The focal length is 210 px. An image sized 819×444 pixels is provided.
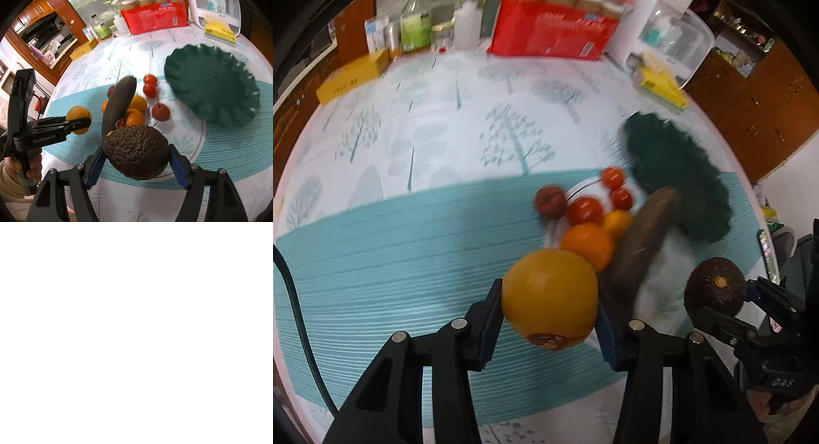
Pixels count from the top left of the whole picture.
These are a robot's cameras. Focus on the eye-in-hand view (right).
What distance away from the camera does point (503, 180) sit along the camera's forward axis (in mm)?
208

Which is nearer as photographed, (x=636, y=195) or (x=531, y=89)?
(x=636, y=195)

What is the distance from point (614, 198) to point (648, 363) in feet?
0.597

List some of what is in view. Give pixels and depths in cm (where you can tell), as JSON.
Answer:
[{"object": "yellow box", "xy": [353, 80]}, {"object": "clear container", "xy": [672, 34]}, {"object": "wrinkled red fruit", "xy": [550, 205], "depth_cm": 18.1}, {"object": "large orange", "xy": [550, 298], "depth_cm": 8.8}]

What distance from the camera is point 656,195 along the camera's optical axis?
0.140 metres

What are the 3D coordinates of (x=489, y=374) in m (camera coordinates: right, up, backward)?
(-0.046, -0.119, -0.140)

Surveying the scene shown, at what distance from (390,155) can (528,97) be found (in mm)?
212

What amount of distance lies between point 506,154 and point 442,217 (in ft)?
0.326

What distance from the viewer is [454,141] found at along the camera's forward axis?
0.700 feet

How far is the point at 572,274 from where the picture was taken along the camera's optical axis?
94 mm

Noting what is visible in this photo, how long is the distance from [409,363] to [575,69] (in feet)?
1.670

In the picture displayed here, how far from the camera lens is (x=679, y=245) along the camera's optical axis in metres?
0.232

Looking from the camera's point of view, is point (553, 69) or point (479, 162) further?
point (553, 69)

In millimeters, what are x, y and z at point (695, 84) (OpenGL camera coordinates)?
(1439, 1404, -1233)

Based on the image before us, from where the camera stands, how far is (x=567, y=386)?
0.148m

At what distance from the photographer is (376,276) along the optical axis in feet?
0.470

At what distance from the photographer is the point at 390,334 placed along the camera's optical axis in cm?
12.9

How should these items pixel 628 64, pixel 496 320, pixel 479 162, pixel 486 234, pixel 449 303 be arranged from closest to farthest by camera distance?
pixel 496 320 → pixel 449 303 → pixel 486 234 → pixel 479 162 → pixel 628 64
